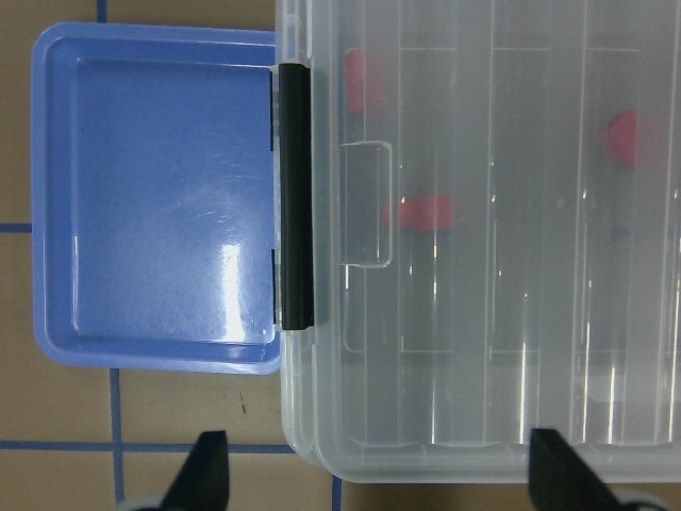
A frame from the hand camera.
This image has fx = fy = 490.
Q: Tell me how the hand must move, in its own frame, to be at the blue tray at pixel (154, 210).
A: Should be 205 mm left, 69 mm up and 351 mm forward.
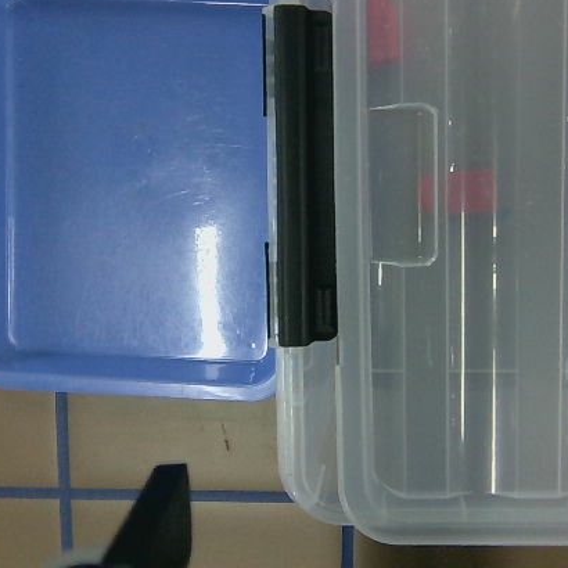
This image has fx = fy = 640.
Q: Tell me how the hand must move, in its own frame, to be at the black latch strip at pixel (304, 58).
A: Should be 31 mm left, 131 mm up and 183 mm forward.
